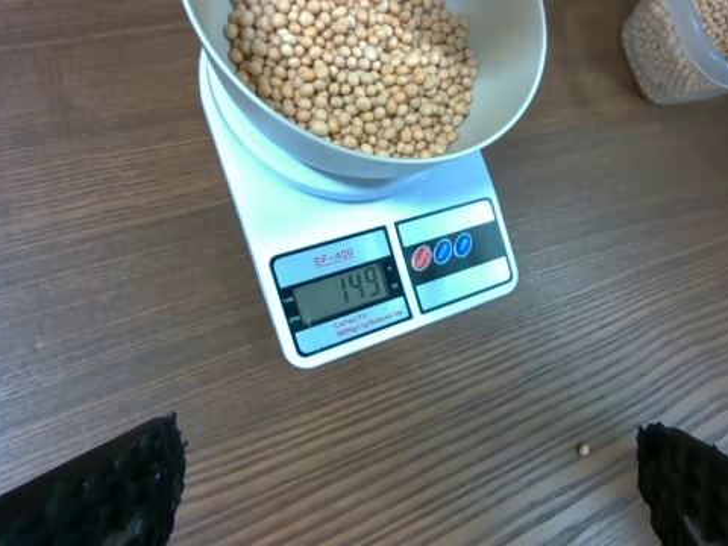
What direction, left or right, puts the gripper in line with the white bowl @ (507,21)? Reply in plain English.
Right, that's it.
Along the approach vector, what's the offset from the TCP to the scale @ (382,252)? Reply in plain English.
Estimated 18.5 cm.
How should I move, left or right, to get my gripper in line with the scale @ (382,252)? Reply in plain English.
Left!
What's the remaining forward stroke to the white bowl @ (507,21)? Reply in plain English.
Roughly 22.2 cm.
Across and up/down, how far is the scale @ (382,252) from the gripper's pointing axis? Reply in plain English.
Go 2.3 cm left and 3.9 cm down.
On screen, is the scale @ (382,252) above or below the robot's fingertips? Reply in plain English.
In the picture, the scale @ (382,252) is above the robot's fingertips.
